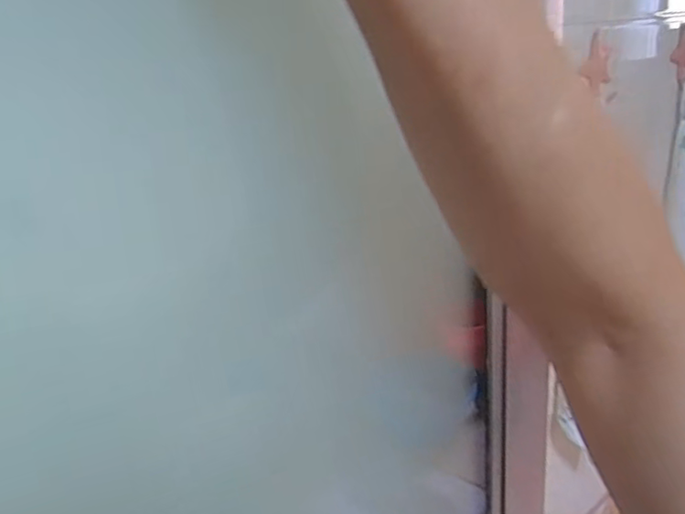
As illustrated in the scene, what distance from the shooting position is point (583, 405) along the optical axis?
0.805 ft

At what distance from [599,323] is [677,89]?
0.557 meters

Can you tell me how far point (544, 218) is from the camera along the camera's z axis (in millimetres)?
217

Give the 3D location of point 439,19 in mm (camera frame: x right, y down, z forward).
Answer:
(31, -75, 196)

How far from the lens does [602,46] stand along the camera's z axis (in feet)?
1.787

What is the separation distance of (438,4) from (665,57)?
590 millimetres

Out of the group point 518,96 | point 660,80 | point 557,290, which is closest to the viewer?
point 518,96

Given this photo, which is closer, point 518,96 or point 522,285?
point 518,96

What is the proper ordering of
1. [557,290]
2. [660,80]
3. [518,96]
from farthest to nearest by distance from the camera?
[660,80]
[557,290]
[518,96]

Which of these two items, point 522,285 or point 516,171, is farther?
point 522,285

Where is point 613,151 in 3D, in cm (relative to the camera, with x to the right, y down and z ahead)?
(9.8, -3.8, 21.8)

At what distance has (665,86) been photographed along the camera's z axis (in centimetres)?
67.9

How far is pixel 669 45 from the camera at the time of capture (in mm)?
649

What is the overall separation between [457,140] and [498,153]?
1.6 centimetres

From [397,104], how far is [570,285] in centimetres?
9.4

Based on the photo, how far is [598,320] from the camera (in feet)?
0.763

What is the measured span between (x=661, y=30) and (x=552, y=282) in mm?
556

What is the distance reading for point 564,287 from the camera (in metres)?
0.231

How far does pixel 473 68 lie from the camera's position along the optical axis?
0.660 feet

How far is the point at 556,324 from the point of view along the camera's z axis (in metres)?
0.245

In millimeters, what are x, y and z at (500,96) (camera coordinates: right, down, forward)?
(53, -53, 205)

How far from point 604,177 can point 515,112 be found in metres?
0.043
